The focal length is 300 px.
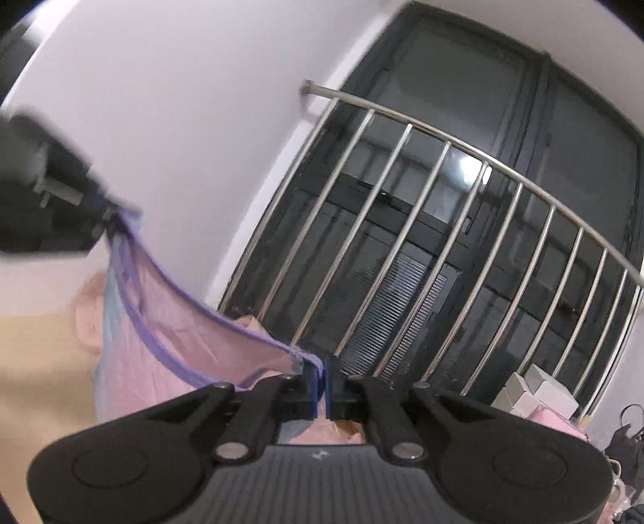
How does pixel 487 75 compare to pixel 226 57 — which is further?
pixel 487 75

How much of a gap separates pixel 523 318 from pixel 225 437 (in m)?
0.95

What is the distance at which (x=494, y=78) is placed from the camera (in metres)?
0.86

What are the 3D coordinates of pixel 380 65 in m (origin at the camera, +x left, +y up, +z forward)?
(-0.240, 0.922, 0.953)

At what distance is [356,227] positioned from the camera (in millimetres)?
856

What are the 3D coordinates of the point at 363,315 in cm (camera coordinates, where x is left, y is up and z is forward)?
(-11.8, -6.8, 86.0)

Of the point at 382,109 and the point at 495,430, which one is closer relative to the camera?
the point at 495,430

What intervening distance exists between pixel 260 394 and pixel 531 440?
0.247ft

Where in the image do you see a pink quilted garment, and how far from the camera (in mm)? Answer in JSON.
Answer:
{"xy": [87, 315], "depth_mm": 520}

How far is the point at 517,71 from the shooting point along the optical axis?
0.83 meters

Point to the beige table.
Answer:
(36, 363)

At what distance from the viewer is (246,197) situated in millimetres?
988

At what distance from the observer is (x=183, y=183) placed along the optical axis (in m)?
0.69

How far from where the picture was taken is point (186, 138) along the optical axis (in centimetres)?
61.1

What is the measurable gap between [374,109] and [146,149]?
68.0 cm

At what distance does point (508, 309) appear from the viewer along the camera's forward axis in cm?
76.0

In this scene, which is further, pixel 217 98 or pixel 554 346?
pixel 554 346

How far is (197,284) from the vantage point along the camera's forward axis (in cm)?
99.0

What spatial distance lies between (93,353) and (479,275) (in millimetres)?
964
